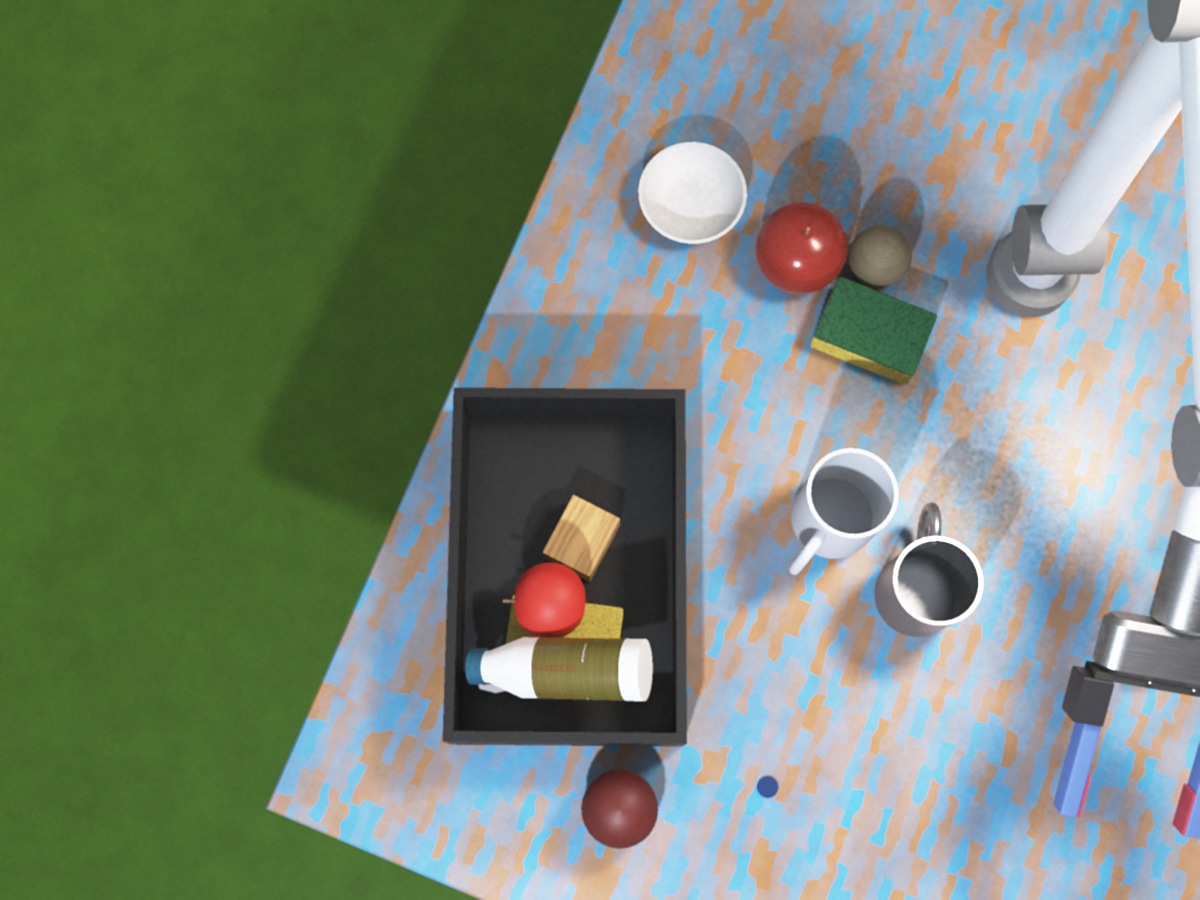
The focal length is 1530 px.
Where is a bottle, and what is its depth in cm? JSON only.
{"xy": [566, 668], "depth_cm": 122.5}
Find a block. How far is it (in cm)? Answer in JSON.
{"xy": [581, 537], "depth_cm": 132.4}
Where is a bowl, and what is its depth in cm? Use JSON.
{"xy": [692, 192], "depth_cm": 143.0}
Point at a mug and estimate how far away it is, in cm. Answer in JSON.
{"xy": [843, 504], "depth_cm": 136.3}
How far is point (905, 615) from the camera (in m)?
1.267
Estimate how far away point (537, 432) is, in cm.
138.0
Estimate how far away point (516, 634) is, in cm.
130.6
